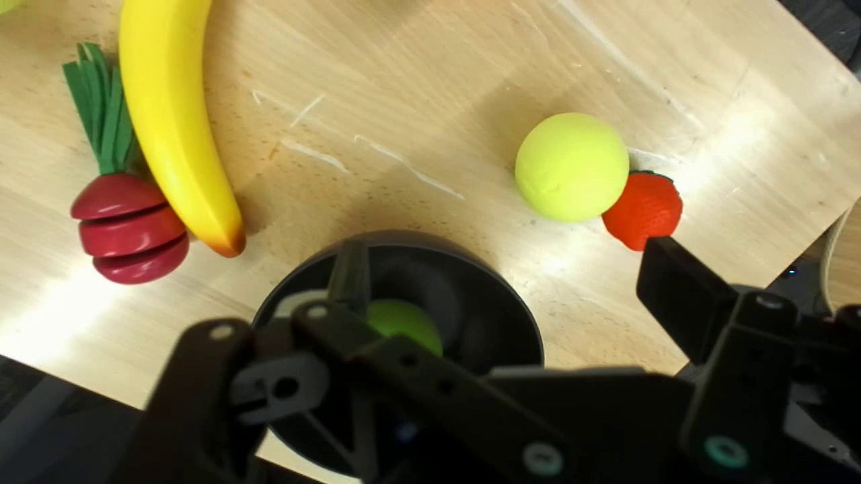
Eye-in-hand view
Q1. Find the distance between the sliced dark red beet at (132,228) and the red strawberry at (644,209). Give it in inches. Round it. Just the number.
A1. 11

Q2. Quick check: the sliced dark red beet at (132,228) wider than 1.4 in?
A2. no

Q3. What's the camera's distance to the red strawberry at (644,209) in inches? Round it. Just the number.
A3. 11

